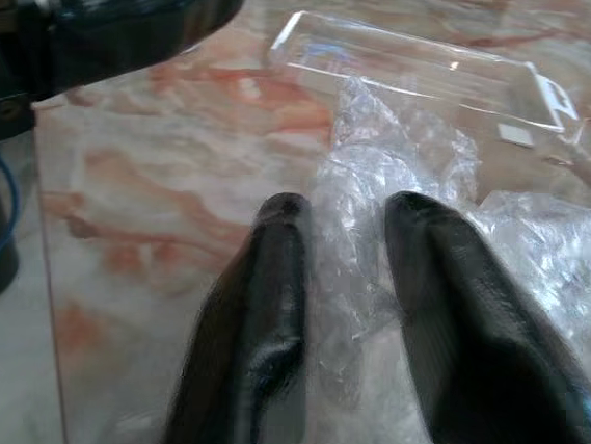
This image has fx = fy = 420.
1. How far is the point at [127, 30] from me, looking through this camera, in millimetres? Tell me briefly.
85 mm, roughly.
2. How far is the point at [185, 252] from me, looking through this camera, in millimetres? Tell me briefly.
155 mm, roughly.
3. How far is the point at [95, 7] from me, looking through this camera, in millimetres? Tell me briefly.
80 mm, roughly.
